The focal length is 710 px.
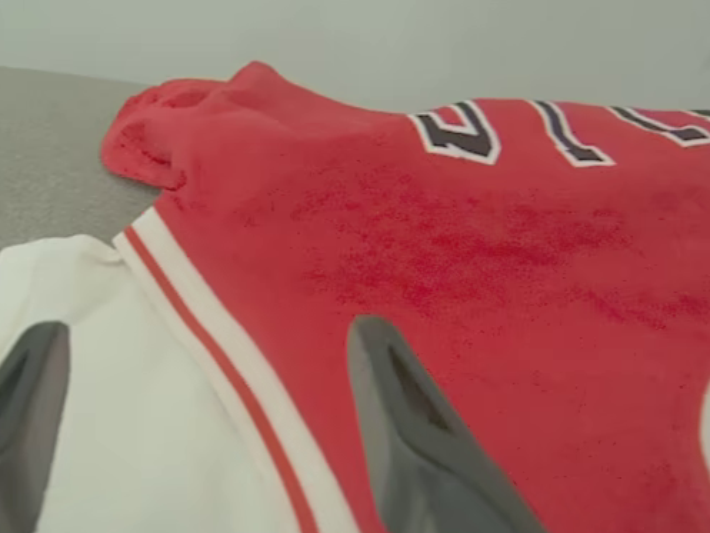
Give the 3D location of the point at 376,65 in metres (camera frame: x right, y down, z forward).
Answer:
(0.014, -0.148, 0.542)

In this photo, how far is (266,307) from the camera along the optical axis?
19.6 centimetres

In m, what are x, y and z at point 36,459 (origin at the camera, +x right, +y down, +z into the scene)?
(-0.042, 0.025, 0.086)

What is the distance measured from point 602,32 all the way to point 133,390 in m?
0.40

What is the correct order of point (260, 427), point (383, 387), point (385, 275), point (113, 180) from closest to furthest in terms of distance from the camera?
point (383, 387) < point (260, 427) < point (385, 275) < point (113, 180)

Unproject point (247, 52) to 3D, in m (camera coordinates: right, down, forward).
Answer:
(-0.088, -0.175, 0.580)

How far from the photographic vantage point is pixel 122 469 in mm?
159

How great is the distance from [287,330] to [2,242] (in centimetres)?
13.3

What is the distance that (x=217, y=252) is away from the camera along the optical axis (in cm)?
21.4

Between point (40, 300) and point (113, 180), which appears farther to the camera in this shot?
point (113, 180)

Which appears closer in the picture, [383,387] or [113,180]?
[383,387]

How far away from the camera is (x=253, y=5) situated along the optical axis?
56.0 centimetres

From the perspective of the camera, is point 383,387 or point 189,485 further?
point 189,485

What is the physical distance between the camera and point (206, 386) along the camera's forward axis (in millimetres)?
179

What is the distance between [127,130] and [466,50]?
0.29m

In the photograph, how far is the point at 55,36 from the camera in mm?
659

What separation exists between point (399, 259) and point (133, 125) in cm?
15.1

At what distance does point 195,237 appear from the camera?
0.22 m

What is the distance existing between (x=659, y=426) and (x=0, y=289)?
0.636 ft

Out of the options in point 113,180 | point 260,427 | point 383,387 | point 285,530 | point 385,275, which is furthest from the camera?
point 113,180

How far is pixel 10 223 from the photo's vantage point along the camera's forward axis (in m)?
0.26

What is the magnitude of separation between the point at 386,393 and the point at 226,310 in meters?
0.11

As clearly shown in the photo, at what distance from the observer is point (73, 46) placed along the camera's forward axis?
0.66 metres
